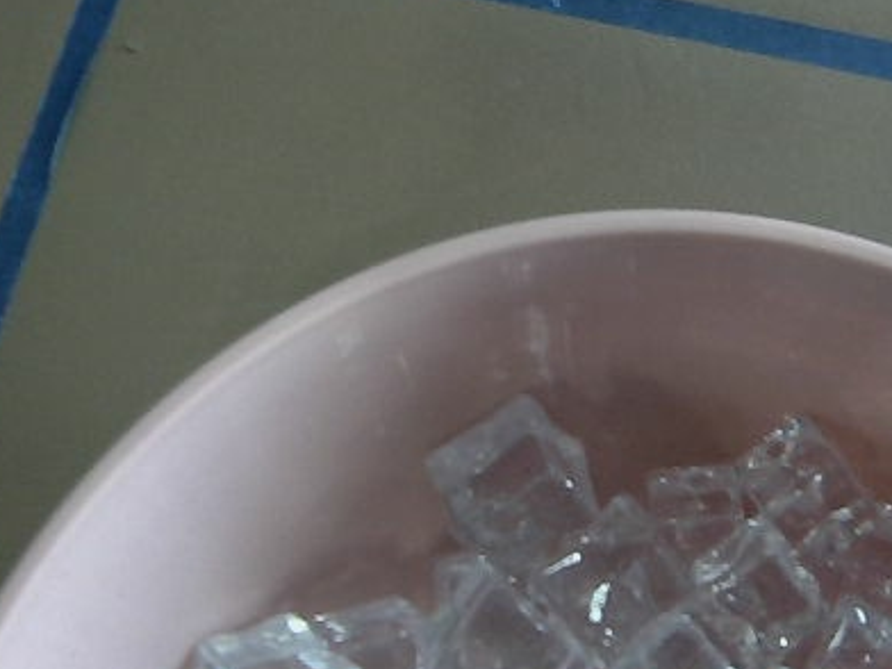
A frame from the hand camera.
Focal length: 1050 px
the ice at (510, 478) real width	28mm
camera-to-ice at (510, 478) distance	201mm
